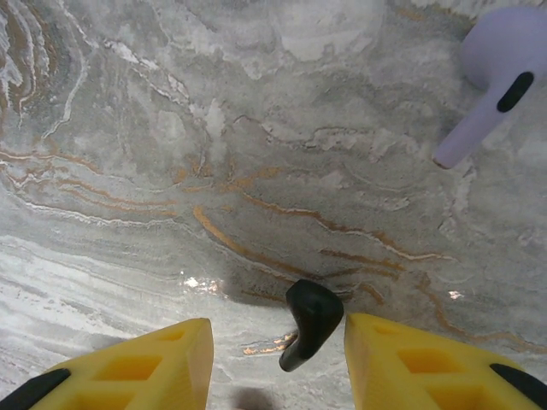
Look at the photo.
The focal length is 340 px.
After turning the image a quarter turn clockwise, would the lilac earbud at [500, 73] sit above or below the black earbud at [312, 320]?
below
Suppose a robot must pull the lilac earbud at [500, 73], not push it, so it ends up further off-centre in the image. Which side of the lilac earbud at [500, 73] should the gripper hold, right or left?
right
Cropping away the upper part of the picture bit by bit, which of the lilac earbud at [500, 73] or the black earbud at [312, 320] is the last to remain?
the black earbud
